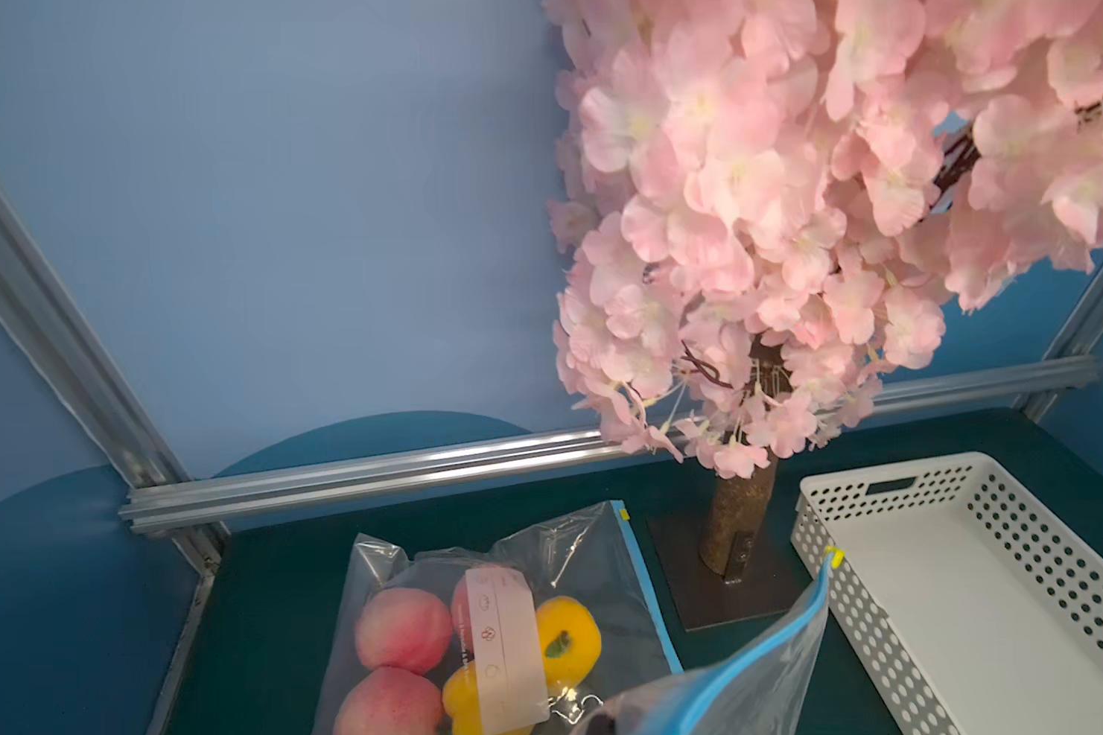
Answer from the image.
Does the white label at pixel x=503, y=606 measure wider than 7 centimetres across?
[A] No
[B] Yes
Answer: [A] No
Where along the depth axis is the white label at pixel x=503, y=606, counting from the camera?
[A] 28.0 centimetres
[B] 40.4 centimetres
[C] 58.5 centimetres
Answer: [B] 40.4 centimetres
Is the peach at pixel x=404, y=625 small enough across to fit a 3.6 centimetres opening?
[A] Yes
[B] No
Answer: [B] No
